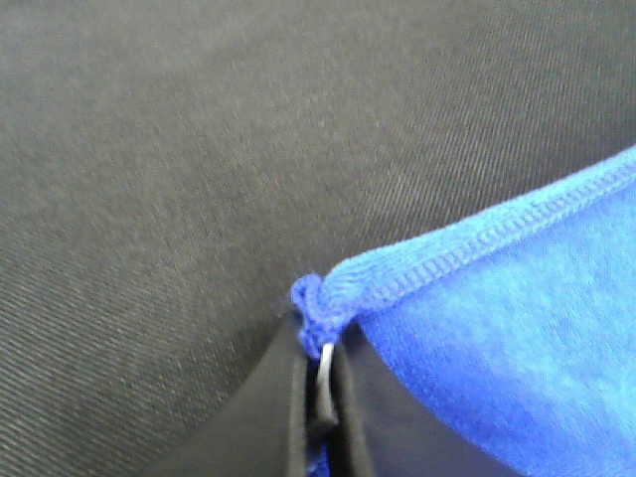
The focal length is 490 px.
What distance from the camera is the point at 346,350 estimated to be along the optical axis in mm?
95

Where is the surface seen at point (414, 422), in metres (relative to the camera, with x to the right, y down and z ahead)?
(0.014, 0.030, 0.072)

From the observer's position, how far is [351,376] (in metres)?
0.086

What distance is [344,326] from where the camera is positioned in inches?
4.16

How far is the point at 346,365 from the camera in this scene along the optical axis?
0.089m

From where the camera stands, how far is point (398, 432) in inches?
2.73

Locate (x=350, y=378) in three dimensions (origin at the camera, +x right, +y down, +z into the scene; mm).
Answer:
(6, 28, 85)

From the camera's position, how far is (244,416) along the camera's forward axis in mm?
73

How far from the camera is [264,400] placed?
7.8 cm

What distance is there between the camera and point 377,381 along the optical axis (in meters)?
0.085

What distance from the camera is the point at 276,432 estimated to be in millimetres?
68
